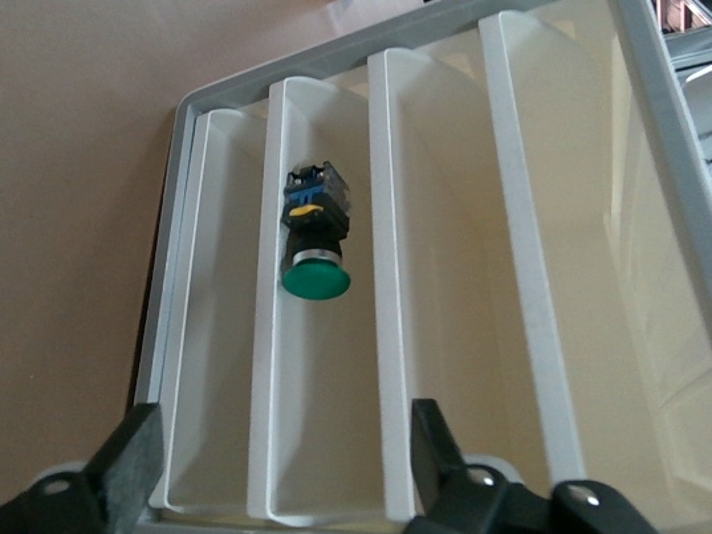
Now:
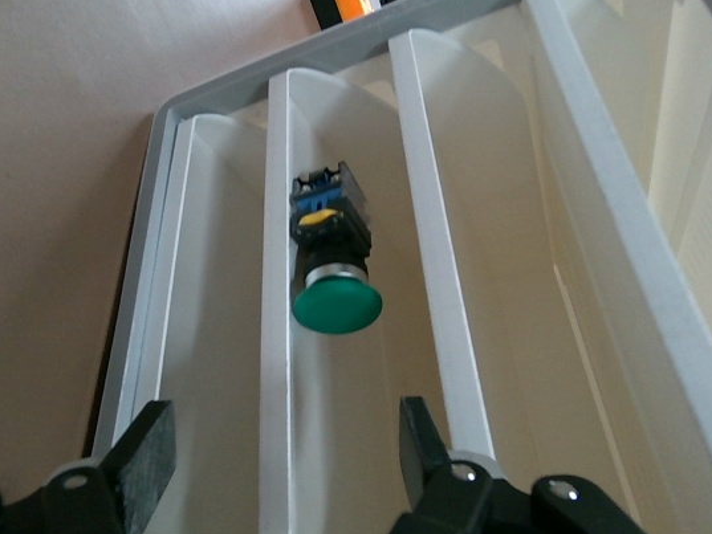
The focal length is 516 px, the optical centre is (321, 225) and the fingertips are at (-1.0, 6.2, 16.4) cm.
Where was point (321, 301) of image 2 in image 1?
[303, 278]
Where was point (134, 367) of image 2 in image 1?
[164, 326]
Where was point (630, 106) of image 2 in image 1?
[584, 107]
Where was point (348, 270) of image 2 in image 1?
[325, 255]
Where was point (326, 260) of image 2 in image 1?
[309, 245]
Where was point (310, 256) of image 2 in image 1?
[298, 240]
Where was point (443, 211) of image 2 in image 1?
[393, 213]
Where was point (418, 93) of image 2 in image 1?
[385, 106]
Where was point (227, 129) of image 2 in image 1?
[237, 120]
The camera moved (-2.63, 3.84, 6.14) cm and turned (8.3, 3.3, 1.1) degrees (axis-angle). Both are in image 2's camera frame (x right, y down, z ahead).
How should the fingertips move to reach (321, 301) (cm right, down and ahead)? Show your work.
Match in image 1: (303, 278)
Lens distortion: small
Without the rotation = (303, 278) rotated by (-8.3, -3.3, -1.1) degrees = (274, 356)
Disparity in y = 356 - 301 = 55 px
Pixels from centre = 356 - 225 = 131 px
Depth = (focal length × move down - pixels from centre × move ahead) / disparity = (516 × 3.84 - 131 × 6.14) / 55 = (1981.44 - 804.34) / 55 = 1177.1 / 55 = 21.4 cm
Right of the camera = (x - centre x) × depth / focal length = (321 - 321) × 21.4 / 516 = 0.0 cm
Down from the camera = (y - centre y) × depth / focal length = (301 - 225) × 21.4 / 516 = 3.2 cm
Offset = (right, down, depth) - fingertips = (0.0, 3.2, 21.4) - (-1.0, 6.2, 16.4) = (1.0, -3.0, 5.0) cm
If I closed now, would that point be between the fingertips? no
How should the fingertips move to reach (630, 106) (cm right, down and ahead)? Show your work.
Match in image 1: (584, 107)
Lens distortion: small
Without the rotation = (584, 107) rotated by (-8.3, -3.3, -1.1) degrees = (541, 181)
Disparity in x = 541 - 630 = -89 px
Pixels from centre = 541 - 321 = 220 px
Depth = (focal length × move right - pixels from centre × move ahead) / disparity = (516 × (-2.63) - 220 × 6.14) / (-89) = (-1357.08 - 1350.8) / (-89) = -2707.88 / (-89) = 30.4 cm
Right of the camera ≈ 18.5 cm
Down from the camera ≈ -7.1 cm
Offset = (right, down, depth) - fingertips = (18.5, -7.1, 30.4) - (-1.0, 6.2, 16.4) = (19.5, -13.3, 14.0) cm
If I closed now, would that point be between the fingertips? no
